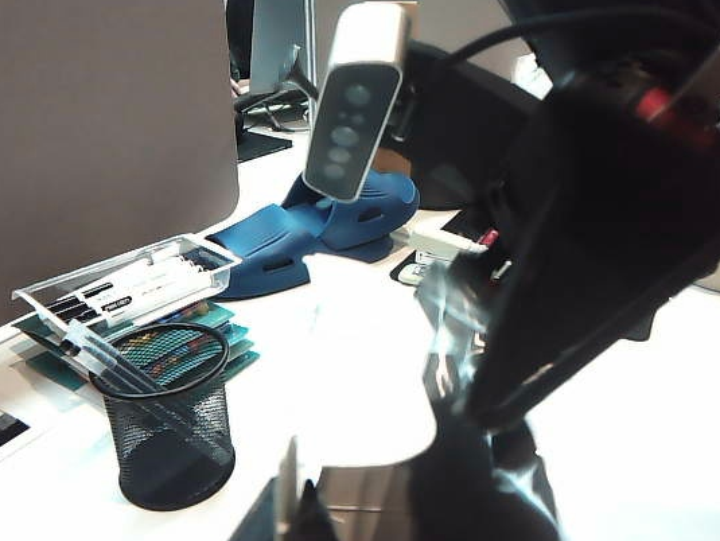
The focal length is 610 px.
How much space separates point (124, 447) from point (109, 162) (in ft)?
1.136

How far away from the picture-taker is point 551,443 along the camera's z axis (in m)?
0.481

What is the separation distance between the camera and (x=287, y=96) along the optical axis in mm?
1448

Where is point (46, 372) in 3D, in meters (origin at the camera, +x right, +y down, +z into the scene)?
(-0.289, 0.094, 0.563)

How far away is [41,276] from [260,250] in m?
0.223

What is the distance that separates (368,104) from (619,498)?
36.1 centimetres

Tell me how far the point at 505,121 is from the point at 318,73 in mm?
786

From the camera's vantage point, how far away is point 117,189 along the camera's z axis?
667 mm

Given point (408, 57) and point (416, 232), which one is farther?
point (416, 232)

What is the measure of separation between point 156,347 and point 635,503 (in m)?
0.378

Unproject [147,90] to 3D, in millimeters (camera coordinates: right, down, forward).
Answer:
(-234, -198, 668)

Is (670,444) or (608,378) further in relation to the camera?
(608,378)

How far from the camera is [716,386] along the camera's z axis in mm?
545

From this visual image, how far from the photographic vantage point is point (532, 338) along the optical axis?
0.160 metres

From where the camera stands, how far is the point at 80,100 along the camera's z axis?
1.972ft

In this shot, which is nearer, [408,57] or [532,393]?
[532,393]

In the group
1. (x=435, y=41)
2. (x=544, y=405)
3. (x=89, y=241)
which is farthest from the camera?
(x=435, y=41)

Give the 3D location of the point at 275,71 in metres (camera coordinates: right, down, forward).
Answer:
(-0.178, -0.417, 1.270)

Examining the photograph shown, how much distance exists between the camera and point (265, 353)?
23.26 inches

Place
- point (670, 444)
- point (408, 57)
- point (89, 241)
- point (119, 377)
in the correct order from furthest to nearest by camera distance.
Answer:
1. point (89, 241)
2. point (670, 444)
3. point (119, 377)
4. point (408, 57)

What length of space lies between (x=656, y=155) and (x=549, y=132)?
0.026m

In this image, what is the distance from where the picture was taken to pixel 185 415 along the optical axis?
408 mm

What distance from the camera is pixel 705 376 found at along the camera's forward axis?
55.7 cm
